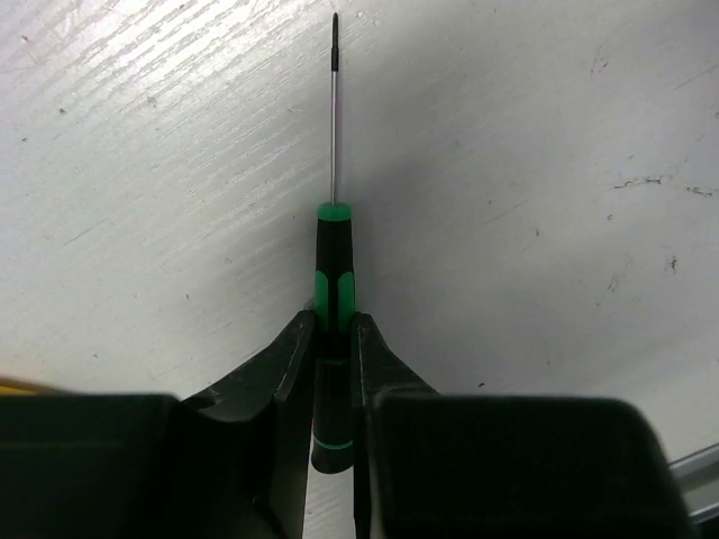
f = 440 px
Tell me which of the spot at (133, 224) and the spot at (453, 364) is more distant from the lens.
spot at (453, 364)
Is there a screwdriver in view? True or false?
true
